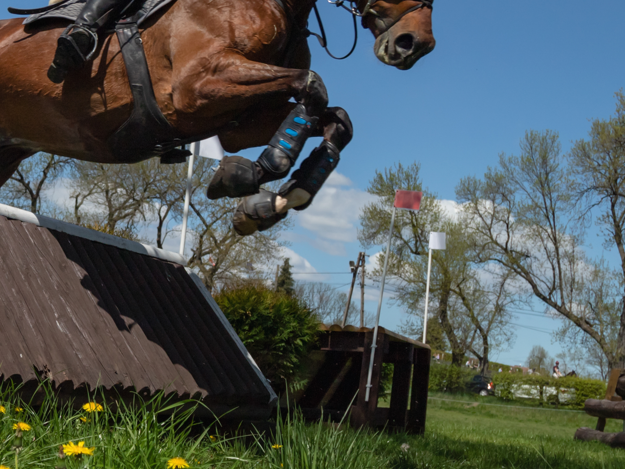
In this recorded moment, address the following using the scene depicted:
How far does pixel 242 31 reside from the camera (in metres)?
4.52

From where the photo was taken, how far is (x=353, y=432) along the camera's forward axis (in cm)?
456

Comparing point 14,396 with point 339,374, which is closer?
point 14,396

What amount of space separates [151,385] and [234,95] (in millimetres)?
1516

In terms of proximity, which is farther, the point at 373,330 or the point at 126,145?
the point at 373,330

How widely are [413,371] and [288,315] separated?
1.46 m

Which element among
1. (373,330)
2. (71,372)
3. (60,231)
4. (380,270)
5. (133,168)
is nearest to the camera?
(71,372)

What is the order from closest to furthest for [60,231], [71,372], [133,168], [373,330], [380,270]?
[71,372] < [60,231] < [373,330] < [380,270] < [133,168]

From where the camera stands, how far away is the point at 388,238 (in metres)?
37.7

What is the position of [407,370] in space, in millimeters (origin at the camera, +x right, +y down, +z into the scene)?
(931, 1403, 10366)

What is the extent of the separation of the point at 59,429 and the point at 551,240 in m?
40.3

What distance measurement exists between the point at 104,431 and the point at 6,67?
86.3 inches

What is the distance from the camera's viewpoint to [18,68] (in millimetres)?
4798

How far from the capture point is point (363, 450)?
362 centimetres

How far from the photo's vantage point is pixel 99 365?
4527 millimetres

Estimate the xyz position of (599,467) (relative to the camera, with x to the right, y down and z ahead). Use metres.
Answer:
(1.89, 1.57, 7.12)

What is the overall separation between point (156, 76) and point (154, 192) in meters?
30.7

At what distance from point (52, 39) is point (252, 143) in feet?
3.97

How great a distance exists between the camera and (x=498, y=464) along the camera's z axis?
262 inches

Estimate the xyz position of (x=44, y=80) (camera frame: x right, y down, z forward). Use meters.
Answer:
(-1.40, -0.81, 4.70)

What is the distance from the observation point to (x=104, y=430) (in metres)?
3.80

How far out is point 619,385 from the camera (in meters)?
15.6

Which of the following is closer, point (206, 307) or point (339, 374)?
point (206, 307)
